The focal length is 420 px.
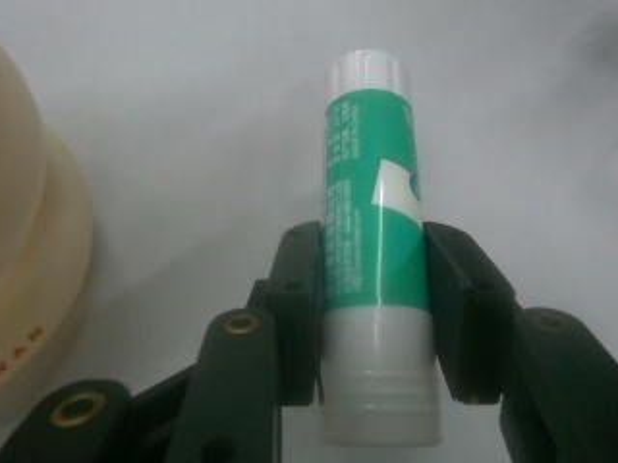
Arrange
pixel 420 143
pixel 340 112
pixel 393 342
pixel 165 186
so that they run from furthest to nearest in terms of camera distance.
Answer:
1. pixel 420 143
2. pixel 165 186
3. pixel 340 112
4. pixel 393 342

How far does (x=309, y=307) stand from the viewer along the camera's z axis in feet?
0.22

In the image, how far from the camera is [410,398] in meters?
0.07

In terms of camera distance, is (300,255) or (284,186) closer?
(300,255)

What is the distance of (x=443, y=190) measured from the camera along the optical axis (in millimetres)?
162

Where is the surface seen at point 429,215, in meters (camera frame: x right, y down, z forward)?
(0.046, -0.006, 0.156)

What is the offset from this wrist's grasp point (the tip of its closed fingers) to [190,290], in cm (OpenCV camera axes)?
(-5.3, 1.1, 2.0)

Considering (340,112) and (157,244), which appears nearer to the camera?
(340,112)

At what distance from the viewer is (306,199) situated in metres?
0.15

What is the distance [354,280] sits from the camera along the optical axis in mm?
79

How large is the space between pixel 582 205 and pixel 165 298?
166mm

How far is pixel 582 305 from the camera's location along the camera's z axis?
0.15 meters

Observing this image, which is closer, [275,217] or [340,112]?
[340,112]

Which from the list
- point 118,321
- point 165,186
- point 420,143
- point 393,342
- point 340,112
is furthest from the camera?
point 420,143

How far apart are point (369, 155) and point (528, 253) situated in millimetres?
99

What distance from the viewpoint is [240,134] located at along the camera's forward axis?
6.33 inches

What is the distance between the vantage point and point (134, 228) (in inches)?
5.50

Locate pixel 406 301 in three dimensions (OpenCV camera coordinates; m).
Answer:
(0.018, 0.013, 0.076)

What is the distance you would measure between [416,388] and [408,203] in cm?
3.7

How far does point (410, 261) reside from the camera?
3.16 inches

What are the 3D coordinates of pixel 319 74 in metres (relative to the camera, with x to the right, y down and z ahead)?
(0.005, -0.067, 0.179)

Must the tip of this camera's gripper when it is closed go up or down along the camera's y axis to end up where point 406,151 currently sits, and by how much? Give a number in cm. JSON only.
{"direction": "up", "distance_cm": 2.6}

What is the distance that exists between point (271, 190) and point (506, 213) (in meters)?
0.09

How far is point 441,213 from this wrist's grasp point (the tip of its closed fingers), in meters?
0.06

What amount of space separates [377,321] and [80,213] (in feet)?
0.29

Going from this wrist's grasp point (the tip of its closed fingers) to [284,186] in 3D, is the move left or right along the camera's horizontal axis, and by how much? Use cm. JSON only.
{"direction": "left", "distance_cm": 2.5}

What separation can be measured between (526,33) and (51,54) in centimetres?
22.0
